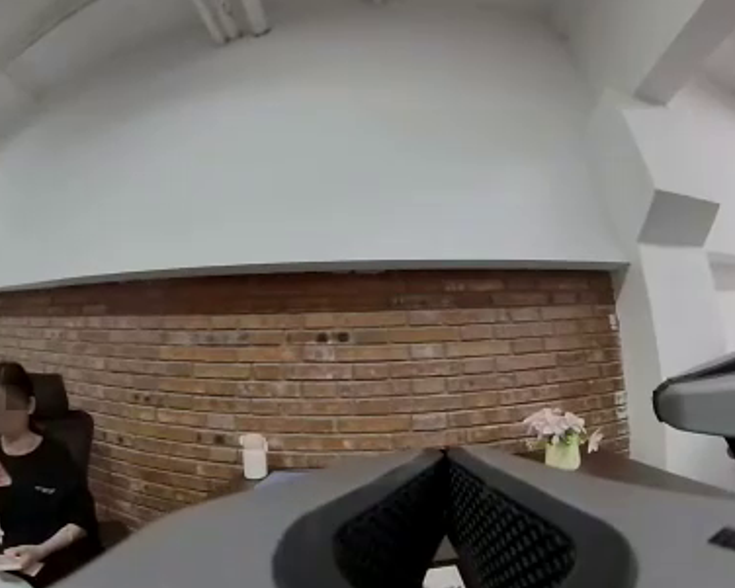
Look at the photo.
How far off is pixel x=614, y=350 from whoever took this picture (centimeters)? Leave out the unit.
86.2

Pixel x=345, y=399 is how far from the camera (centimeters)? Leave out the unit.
96.5

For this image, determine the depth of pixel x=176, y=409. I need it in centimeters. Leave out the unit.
103.0

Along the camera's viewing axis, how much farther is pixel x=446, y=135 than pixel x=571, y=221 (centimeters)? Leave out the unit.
14.7

